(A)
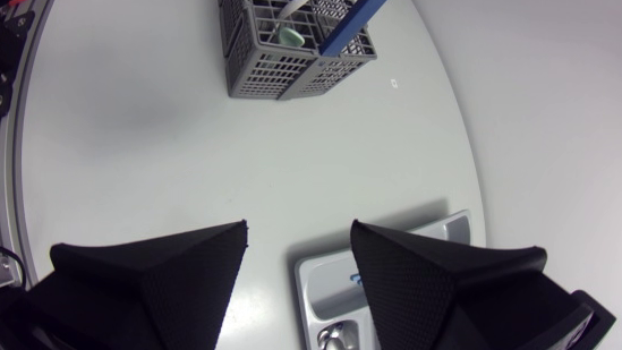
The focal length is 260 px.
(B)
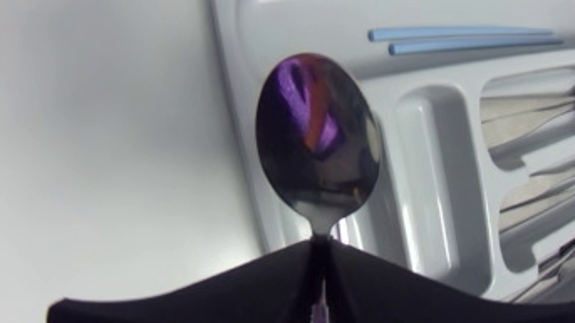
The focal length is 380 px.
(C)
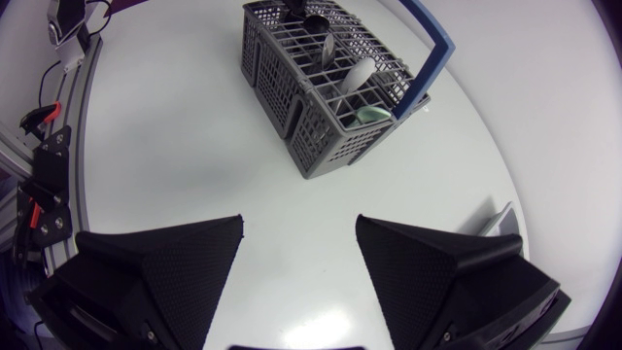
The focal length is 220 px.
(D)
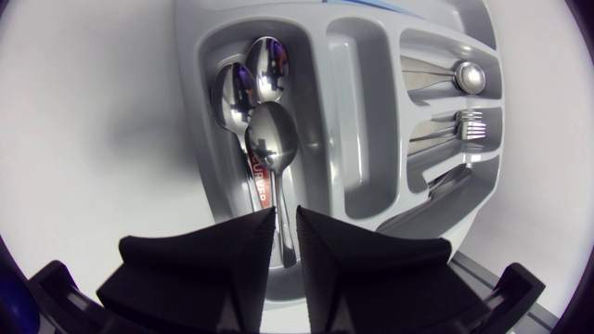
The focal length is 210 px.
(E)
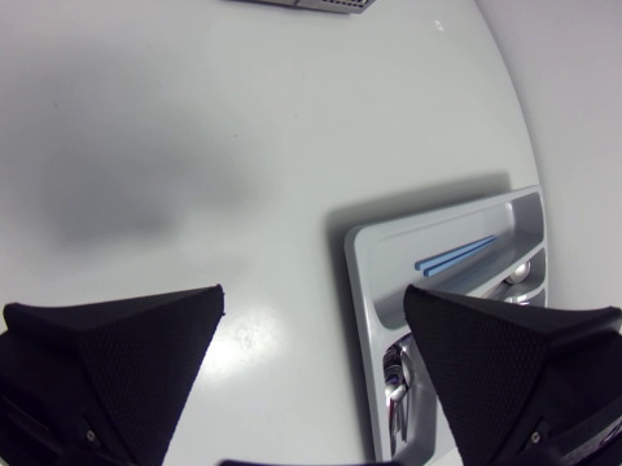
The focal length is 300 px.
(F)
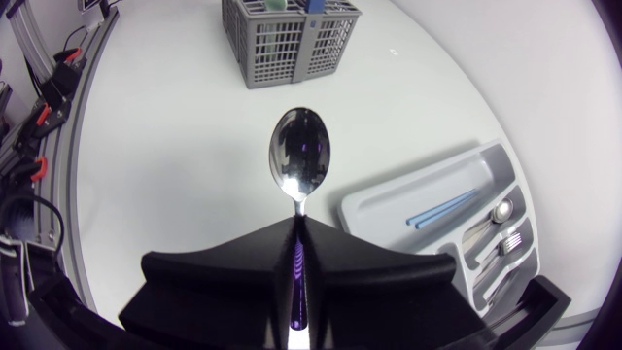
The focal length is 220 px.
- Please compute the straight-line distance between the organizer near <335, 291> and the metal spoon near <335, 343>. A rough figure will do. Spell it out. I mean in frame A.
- Eight centimetres.
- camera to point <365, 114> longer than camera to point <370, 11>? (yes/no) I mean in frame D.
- Yes.
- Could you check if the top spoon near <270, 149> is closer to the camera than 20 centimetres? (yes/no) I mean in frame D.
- Yes.
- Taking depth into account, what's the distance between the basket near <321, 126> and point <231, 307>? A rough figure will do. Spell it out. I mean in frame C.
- Twenty-one centimetres.
